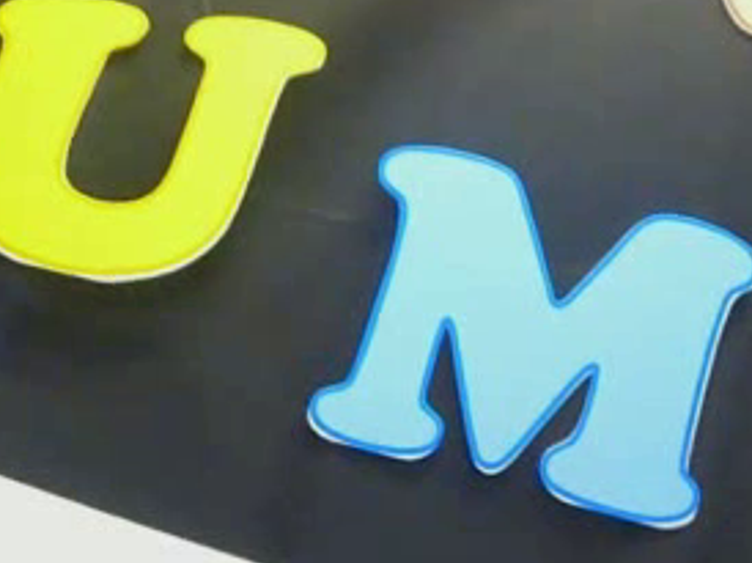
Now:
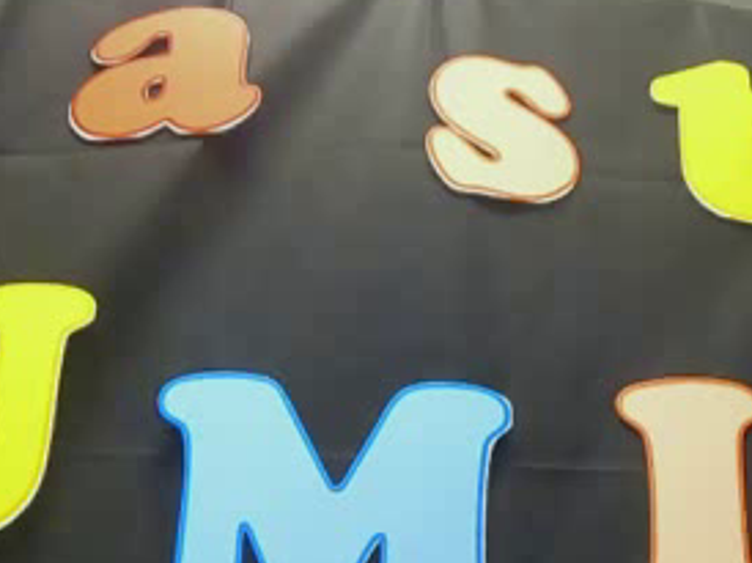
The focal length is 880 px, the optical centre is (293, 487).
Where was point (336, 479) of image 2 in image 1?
[559, 293]
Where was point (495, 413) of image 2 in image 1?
[742, 266]
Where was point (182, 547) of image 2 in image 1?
[372, 331]
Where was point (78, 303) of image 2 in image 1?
[305, 47]
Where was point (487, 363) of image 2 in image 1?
[742, 214]
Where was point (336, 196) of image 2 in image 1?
[610, 3]
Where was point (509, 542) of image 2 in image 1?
[723, 410]
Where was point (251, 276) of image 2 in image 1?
[503, 61]
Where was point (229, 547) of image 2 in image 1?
[424, 342]
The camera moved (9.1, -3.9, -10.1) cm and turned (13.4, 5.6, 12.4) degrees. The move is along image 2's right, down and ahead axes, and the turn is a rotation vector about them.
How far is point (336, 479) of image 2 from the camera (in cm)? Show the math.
Match in image 1: (559, 293)
Lens distortion: too large to triangulate
Estimated depth ≈ 87.0 cm
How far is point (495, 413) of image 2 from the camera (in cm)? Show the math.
Match in image 1: (742, 266)
Lens distortion: too large to triangulate
Estimated depth ≈ 86.6 cm
